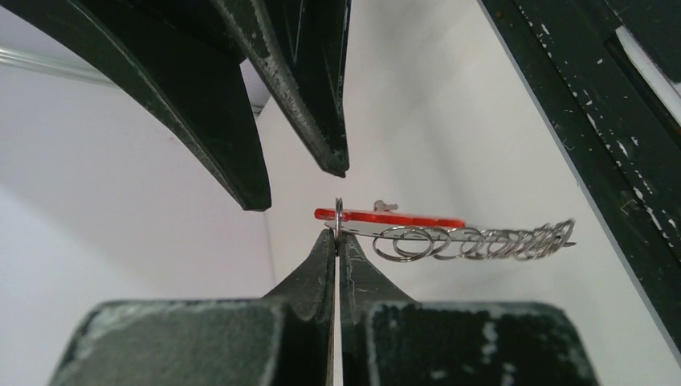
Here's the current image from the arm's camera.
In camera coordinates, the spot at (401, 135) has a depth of 0.542 metres.
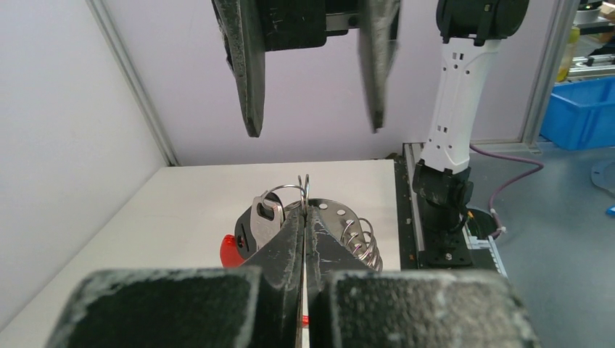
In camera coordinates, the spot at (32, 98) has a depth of 0.621 metres.
